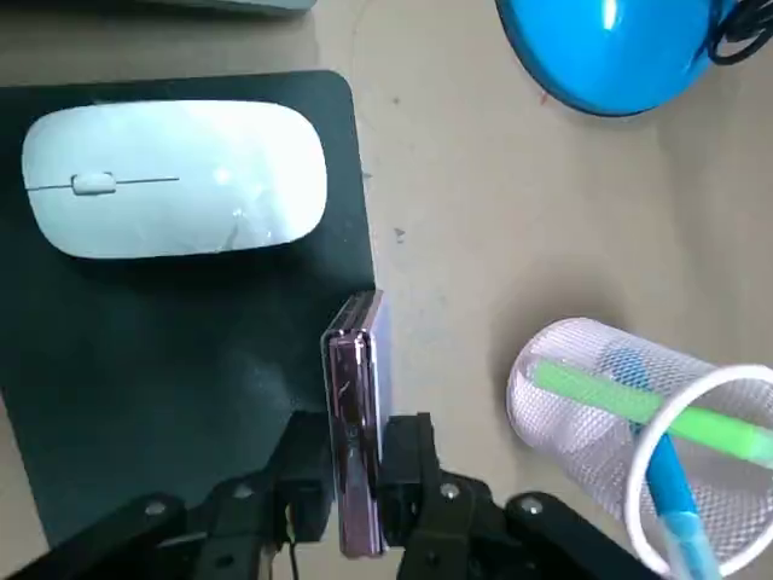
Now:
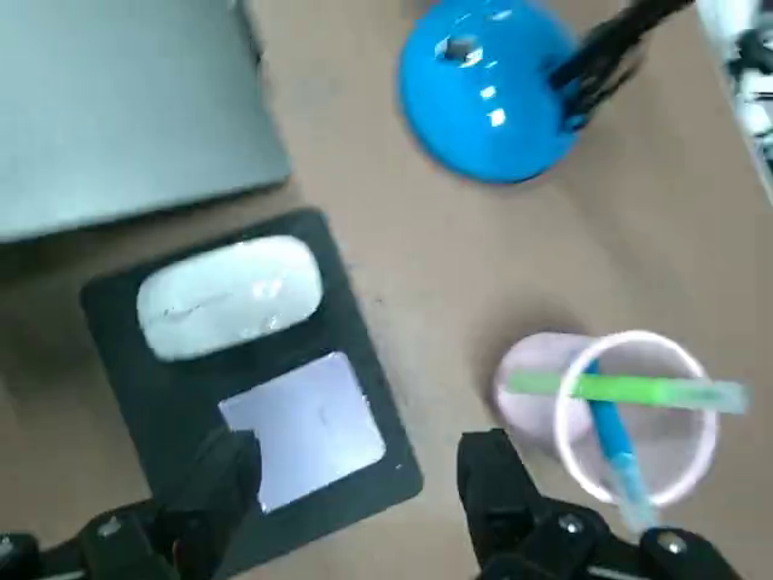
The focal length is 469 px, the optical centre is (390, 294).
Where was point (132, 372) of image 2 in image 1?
[4, 262]
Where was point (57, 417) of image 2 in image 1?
out of view
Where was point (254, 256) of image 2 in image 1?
[229, 127]
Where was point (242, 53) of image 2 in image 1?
out of view
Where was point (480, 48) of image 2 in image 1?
out of view
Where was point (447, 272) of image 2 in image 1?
[492, 216]
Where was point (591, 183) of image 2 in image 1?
[696, 142]
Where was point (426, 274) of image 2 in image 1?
[465, 213]
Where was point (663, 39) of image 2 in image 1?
out of view
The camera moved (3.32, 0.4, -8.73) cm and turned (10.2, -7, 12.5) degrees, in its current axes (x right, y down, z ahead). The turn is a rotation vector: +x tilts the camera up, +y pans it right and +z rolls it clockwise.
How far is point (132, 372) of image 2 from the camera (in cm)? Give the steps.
Match in image 1: (4, 262)
Lens distortion: small
Without the rotation = (4, 262) rotated by (-10.2, 7, -12.5) degrees = (96, 417)
Disparity in y = 417 − 372 = 45 px
Pixels from centre = 417 − 294 = 123 px
Depth = (focal length × move down − pixels from centre × move ahead) ÷ disparity = (469 × 0.4 − 123 × (-8.73)) ÷ 45 = (187.6 − (-1073.79)) ÷ 45 = 1261.39 ÷ 45 = 28.0 cm
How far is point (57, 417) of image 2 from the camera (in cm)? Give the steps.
Match in image 1: out of view, so can't triangulate
Depth by eye ≈ 27.3 cm
